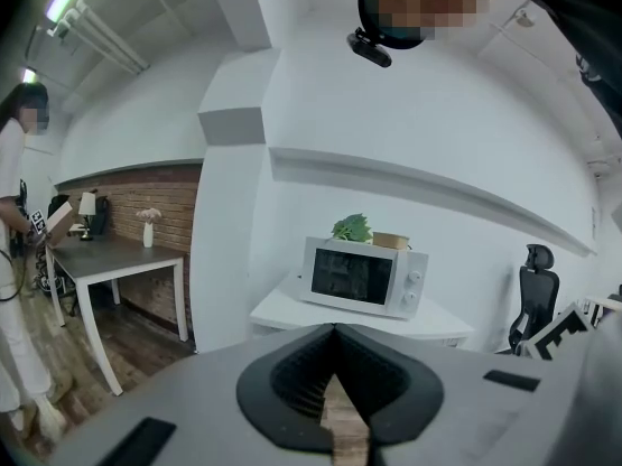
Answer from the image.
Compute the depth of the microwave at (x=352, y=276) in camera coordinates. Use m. ~0.578 m
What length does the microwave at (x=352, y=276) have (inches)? ~16.7 in
